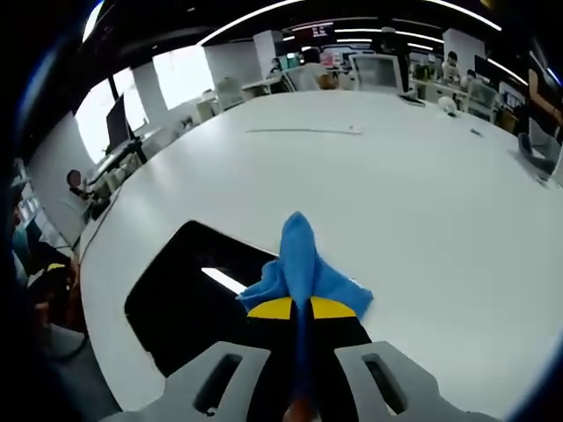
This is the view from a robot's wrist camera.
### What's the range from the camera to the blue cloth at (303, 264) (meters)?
Estimated at 0.12 meters.

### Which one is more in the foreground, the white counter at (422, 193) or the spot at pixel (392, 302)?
The spot at pixel (392, 302) is closer.

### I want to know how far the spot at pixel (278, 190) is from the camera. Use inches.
Roughly 9 inches from the viewpoint.

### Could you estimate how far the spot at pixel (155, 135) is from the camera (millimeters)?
1633 millimeters.

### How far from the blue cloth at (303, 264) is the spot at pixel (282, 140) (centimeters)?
I'd say 30 centimeters.

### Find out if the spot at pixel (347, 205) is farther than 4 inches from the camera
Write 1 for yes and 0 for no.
1

